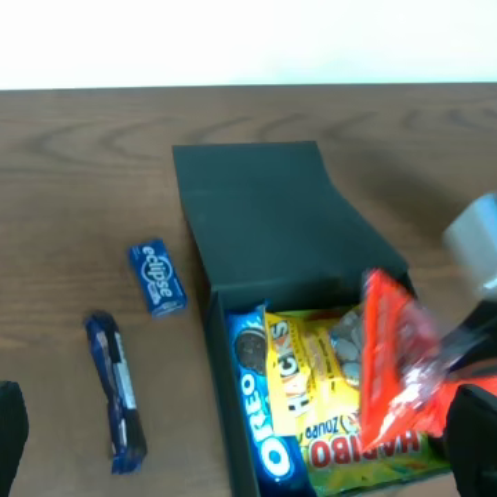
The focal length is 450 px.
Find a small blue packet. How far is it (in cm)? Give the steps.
Position in the image: (148, 254)
Opposite edges: (144, 243), (171, 313)
Size in pixels = √((171 - 144)² + (313 - 243)²) = 75 px
Actual size ≈ 7.9 cm
Distance from the camera = focal length · actual size / size in pixels = 450 · 7.9 / 75 = 47.4 cm
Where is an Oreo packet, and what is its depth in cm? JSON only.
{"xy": [279, 467], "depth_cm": 37.0}
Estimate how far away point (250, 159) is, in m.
0.588
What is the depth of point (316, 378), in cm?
39.3
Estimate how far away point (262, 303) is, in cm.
42.5
